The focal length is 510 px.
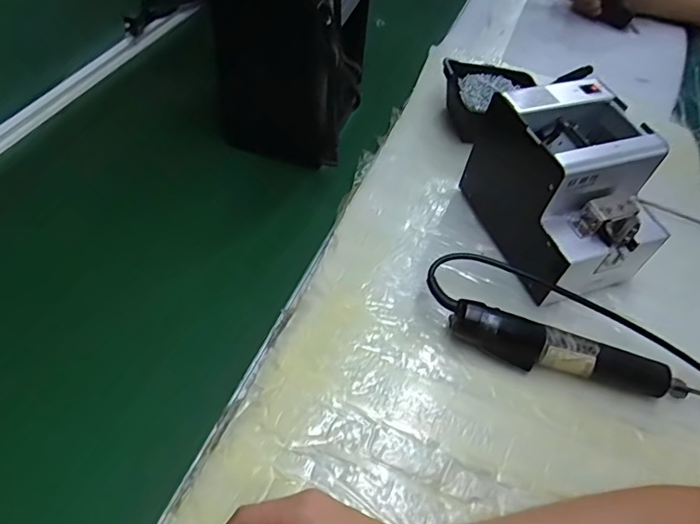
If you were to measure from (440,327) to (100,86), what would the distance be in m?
0.485

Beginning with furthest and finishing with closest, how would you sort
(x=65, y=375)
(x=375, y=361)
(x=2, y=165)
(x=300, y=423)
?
(x=65, y=375) > (x=2, y=165) > (x=375, y=361) > (x=300, y=423)

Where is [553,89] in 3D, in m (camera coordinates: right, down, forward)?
(0.211, -0.179, 0.527)

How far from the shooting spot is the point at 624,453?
1.463 feet

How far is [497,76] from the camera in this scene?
69.2 cm

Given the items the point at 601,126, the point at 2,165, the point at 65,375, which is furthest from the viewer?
the point at 65,375

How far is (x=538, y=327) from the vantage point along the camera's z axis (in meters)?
0.472

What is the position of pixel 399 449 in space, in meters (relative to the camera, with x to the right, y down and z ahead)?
(0.041, 0.157, 0.425)

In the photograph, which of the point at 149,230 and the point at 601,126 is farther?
the point at 149,230

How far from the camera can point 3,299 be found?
673 mm

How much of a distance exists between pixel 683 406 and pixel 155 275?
62.9 centimetres

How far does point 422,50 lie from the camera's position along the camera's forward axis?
3.540 feet

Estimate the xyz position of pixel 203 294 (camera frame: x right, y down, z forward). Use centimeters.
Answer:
(-20.1, 4.5, 70.1)

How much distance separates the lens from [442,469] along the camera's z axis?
1.371 ft

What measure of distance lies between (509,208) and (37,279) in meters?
0.609

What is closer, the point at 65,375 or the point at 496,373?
the point at 496,373

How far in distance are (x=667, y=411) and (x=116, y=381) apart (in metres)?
0.667

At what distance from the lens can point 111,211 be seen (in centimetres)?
67.0

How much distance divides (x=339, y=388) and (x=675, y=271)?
0.422m

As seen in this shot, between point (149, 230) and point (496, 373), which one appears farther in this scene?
point (149, 230)

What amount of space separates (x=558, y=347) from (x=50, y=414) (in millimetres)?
651

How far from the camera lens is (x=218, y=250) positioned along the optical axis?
67.5cm

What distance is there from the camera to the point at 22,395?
26.88 inches
